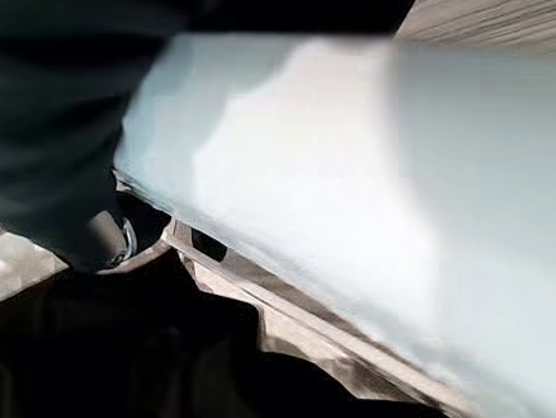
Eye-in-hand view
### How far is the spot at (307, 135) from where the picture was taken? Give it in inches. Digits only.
2.9

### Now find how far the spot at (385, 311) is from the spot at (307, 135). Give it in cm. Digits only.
3.4

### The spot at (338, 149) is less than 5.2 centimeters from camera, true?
no

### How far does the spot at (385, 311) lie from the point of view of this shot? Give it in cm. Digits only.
7.4

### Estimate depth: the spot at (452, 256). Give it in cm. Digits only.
6.6

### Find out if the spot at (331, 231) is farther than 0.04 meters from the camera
yes

